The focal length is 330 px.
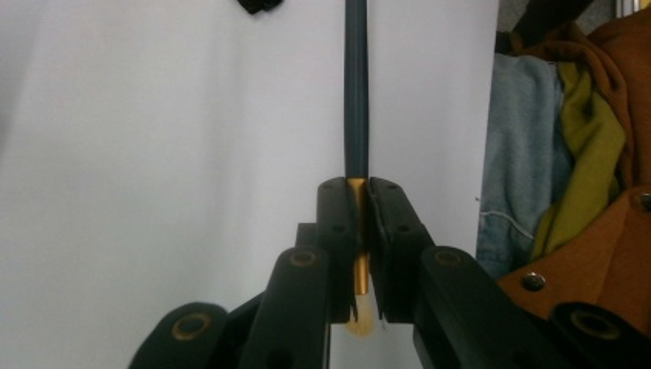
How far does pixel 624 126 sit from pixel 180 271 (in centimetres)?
31.8

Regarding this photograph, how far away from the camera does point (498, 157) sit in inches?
10.76

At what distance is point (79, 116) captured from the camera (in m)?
0.177

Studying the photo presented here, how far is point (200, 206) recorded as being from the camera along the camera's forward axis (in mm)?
177

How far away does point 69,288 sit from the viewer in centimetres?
16.2

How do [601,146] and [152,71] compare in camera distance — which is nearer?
[152,71]

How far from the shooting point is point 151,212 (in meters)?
0.173

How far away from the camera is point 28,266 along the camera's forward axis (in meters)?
0.162

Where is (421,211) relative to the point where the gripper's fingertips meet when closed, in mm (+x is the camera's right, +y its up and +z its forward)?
(46, -9, 81)

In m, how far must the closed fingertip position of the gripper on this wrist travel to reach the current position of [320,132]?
0.089

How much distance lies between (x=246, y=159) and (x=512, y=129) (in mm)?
215

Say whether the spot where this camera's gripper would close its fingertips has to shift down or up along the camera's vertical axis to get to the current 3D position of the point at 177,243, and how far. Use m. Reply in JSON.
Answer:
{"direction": "down", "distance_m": 0.024}

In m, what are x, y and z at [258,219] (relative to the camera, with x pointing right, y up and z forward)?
(-0.036, -0.019, 0.180)

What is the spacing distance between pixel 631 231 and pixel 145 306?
313 millimetres

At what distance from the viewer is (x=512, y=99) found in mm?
279

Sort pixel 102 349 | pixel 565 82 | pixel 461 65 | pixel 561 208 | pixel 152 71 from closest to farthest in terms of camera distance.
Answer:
1. pixel 102 349
2. pixel 152 71
3. pixel 461 65
4. pixel 561 208
5. pixel 565 82

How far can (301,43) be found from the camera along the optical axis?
201 mm

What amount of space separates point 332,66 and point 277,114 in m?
0.046

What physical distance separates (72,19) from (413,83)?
20.0 cm

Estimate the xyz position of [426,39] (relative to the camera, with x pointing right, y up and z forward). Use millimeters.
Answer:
(65, 93, 213)

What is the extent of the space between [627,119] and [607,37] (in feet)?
0.420

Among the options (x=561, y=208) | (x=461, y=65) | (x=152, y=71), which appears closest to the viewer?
(x=152, y=71)

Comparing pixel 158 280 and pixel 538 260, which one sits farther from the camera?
pixel 538 260

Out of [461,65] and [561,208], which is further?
[561,208]

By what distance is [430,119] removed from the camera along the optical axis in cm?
20.4

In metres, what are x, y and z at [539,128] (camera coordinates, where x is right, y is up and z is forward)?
(0.177, 0.046, 0.272)

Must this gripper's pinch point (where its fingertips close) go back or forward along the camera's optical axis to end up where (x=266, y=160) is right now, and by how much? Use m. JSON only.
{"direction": "forward", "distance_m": 0.074}
